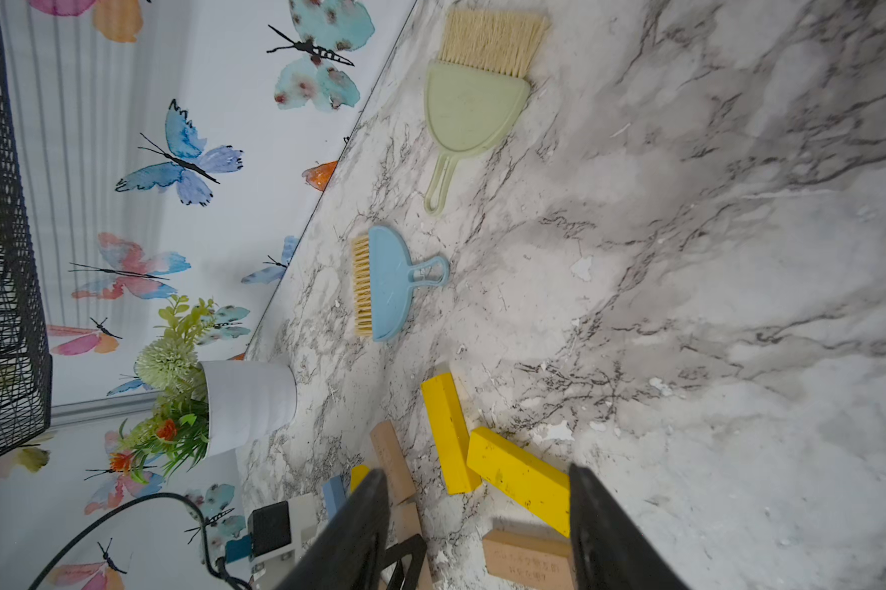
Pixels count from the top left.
<question>left or right of the jaws: the yellow block at pixel (524, 477)</question>
<answer>right</answer>
<question>Find the left/right offset of the tan block at pixel (388, 449) relative to the tips of the gripper. (in metres)</question>
<answer>0.086 metres left</answer>
<question>Find the depth of the tan block at pixel (388, 449). (in metres)</question>
<answer>approx. 0.348 metres</answer>
